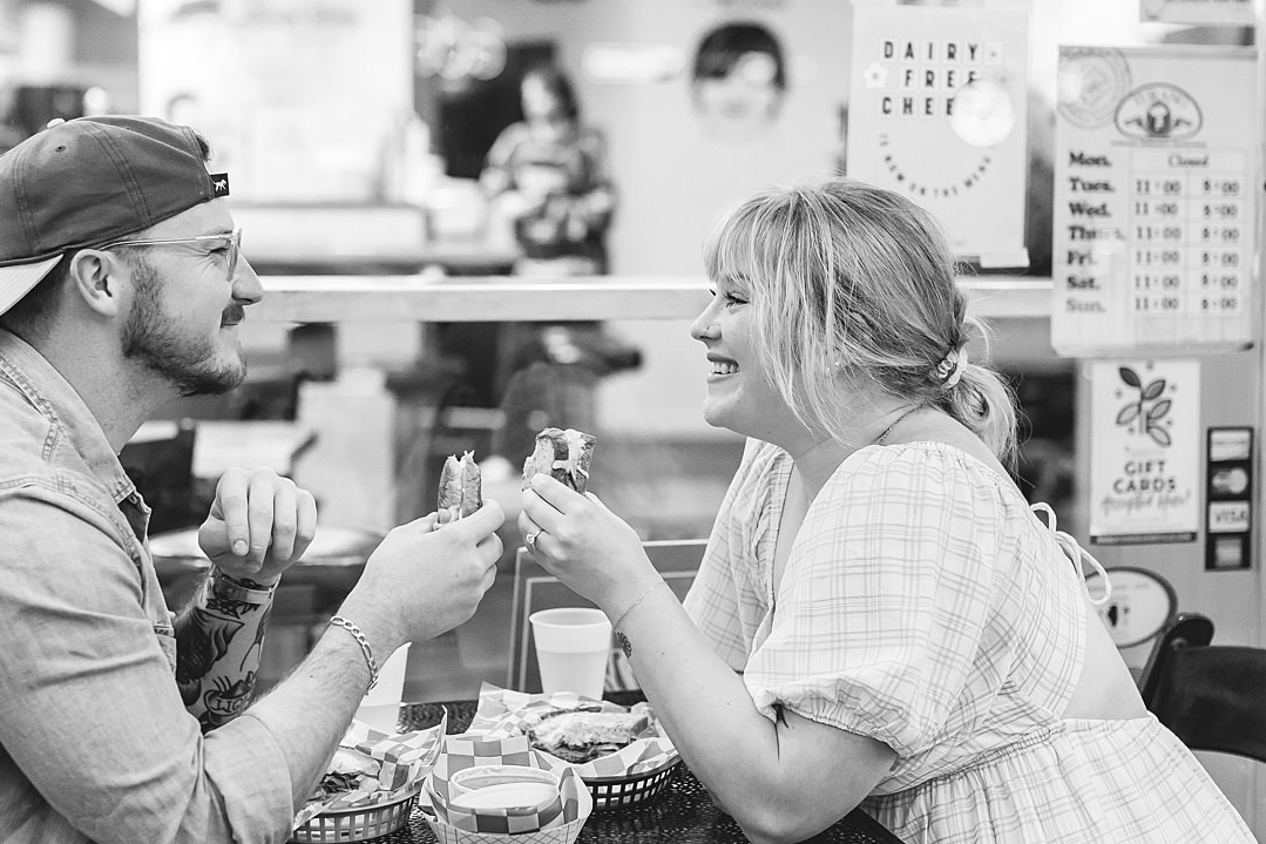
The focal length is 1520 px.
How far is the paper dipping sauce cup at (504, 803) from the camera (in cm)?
143.2
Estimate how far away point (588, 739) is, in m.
1.704
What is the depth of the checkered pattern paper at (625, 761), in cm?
179.0
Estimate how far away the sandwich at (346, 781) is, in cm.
163.1
